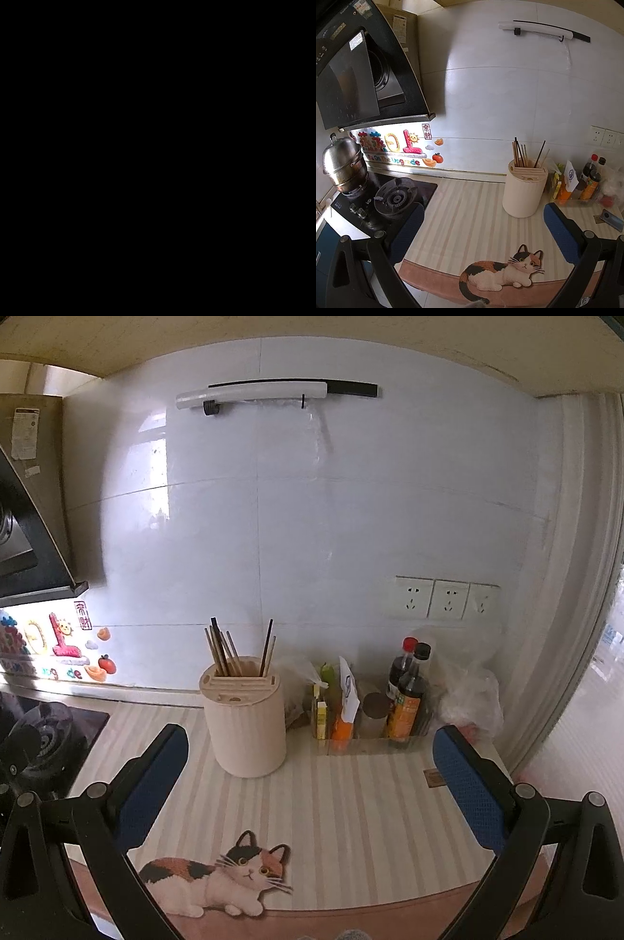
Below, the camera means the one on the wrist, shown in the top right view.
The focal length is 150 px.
the gas hob seen at <396, 199> vs the surface at <535, 223>, which is further away -> The gas hob seen at <396, 199> is deeper.
Please verify whether the lens is less than 120 cm from the surface at <548, 180>. -> yes
Range to the surface at <571, 214>? -> Around 43.8 cm.
Guess how far the surface at <413, 273> is from the lens. -> Roughly 31.6 cm.
